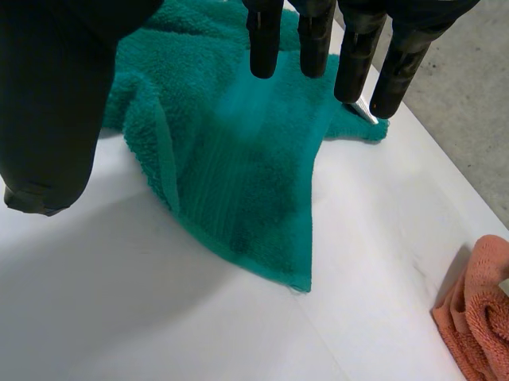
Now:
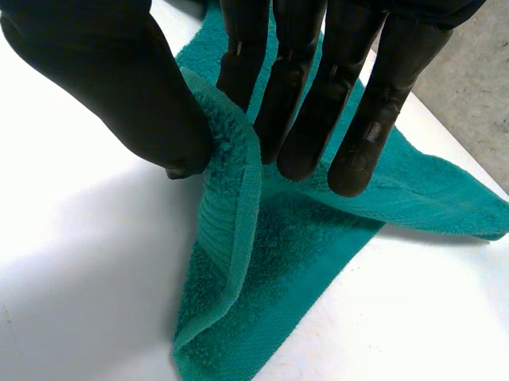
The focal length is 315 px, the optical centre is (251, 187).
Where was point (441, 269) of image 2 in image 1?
[339, 189]
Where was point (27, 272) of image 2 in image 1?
out of view
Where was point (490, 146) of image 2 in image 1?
[417, 89]
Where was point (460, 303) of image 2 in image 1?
[352, 217]
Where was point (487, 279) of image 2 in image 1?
[385, 200]
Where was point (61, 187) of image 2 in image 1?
out of view
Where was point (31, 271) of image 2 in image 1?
out of view
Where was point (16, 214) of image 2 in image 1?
out of view
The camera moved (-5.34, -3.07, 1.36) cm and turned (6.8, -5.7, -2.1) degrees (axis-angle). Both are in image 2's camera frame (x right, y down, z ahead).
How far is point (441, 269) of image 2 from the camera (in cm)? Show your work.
In image 1: (339, 189)
Lens distortion: small
With the camera's turn undone = (339, 189) rotated by (-6.8, 5.7, 2.1) degrees = (374, 231)
Disparity in x = 374 - 441 = -67 px
Pixels from centre = 374 - 251 = 123 px
Depth = (focal length × move right - pixels from centre × move ahead) / disparity = (315 × (-5.34) - 123 × 1.36) / (-67) = (-1682.1 - 167.28) / (-67) = -1849.38 / (-67) = 27.6 cm
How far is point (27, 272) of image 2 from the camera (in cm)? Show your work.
In image 1: out of view, so can't triangulate
Depth by eye ≈ 11.7 cm
